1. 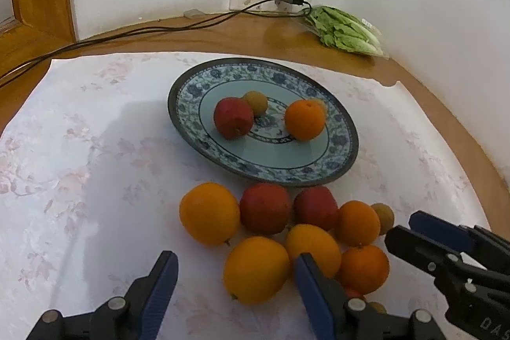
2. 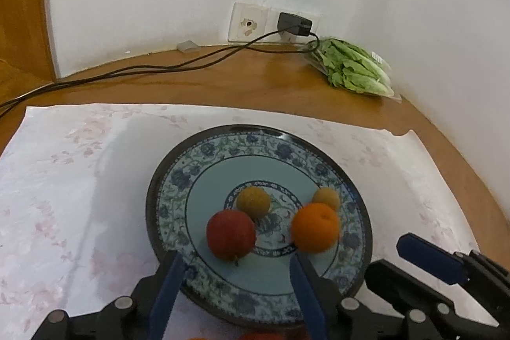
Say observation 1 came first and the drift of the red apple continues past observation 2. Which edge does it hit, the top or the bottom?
The bottom.
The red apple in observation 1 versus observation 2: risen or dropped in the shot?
Risen.
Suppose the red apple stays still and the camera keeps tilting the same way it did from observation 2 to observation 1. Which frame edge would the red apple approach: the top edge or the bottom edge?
The top edge.
